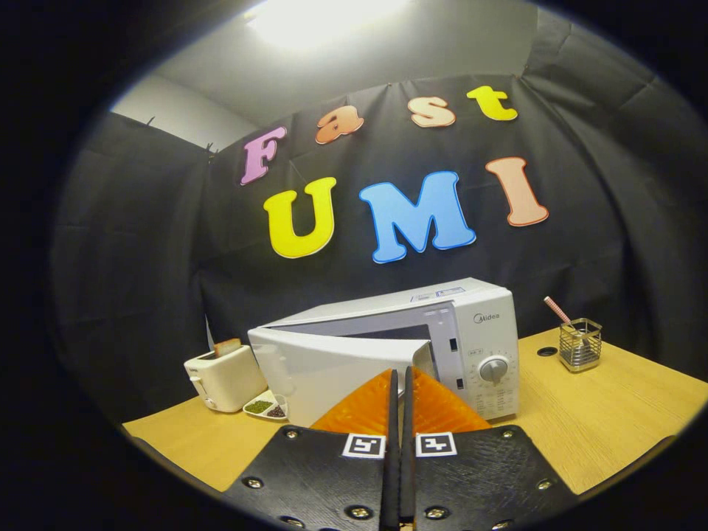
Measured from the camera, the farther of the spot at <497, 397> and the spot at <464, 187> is the spot at <464, 187>.
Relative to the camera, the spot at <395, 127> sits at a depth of 77.2 centimetres.
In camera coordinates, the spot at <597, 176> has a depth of 43.0 centimetres.
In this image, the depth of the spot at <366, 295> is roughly 77.6 centimetres.
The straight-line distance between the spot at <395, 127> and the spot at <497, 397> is 97.6 centimetres.
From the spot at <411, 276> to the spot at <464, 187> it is 36.8 centimetres.
